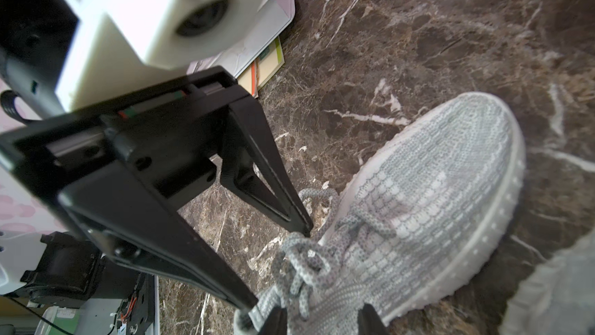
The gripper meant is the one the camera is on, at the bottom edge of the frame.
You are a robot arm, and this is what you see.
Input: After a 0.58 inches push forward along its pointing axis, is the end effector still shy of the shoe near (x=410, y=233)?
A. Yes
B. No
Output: A
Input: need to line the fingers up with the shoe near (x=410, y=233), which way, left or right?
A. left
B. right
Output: B
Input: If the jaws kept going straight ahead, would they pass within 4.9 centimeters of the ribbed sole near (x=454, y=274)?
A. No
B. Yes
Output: A
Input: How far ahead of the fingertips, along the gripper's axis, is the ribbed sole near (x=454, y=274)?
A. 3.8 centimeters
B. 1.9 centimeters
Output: B
